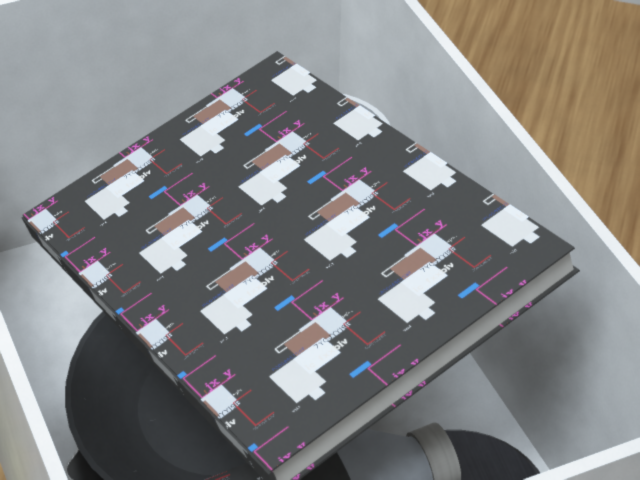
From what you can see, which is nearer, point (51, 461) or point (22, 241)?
point (51, 461)

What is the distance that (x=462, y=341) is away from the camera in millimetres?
608

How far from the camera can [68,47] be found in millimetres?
813

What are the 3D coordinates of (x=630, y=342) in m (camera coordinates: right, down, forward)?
(0.134, 0.044, 0.660)

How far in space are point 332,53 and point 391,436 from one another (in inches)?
11.24

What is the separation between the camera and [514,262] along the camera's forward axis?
0.62 m

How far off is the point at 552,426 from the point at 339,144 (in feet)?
0.59

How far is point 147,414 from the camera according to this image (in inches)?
30.75

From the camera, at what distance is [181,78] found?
33.80 inches

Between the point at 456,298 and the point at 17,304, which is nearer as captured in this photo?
the point at 456,298

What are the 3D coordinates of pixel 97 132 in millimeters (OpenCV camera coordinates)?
(-125, -60, 859)

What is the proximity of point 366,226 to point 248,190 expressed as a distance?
2.70 inches

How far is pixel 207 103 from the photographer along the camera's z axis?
76.1 cm

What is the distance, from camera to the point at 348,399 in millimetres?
591

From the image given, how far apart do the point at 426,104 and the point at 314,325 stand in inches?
8.23

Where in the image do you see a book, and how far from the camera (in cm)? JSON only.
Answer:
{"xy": [295, 262], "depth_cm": 65.7}

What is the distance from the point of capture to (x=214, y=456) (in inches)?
30.05

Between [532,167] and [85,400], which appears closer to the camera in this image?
[532,167]
